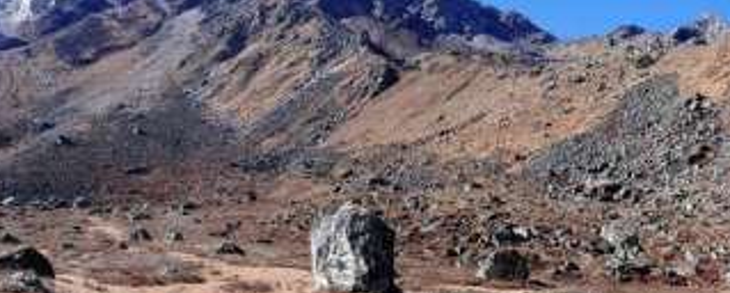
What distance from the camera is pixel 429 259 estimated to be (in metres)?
69.5

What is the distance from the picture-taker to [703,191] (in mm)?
79448

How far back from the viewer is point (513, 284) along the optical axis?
5566 cm

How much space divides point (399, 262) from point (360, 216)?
1868 centimetres

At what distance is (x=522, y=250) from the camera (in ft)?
222

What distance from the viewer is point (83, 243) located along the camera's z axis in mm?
73542

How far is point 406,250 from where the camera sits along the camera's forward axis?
241ft

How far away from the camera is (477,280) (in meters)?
56.8

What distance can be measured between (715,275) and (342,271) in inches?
875

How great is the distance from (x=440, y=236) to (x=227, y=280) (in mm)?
27290

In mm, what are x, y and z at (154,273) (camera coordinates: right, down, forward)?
(-10804, 6523, 53015)

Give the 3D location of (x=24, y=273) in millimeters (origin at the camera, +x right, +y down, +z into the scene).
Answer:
(-14569, 5431, 44194)

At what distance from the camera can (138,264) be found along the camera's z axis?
188 ft

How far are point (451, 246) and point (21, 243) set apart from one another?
3039 cm

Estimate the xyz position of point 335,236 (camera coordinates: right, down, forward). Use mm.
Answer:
(-1446, 4400, 50173)

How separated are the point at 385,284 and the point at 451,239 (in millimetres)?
27390

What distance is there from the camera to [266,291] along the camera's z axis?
49.0 meters

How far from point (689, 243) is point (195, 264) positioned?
3048cm
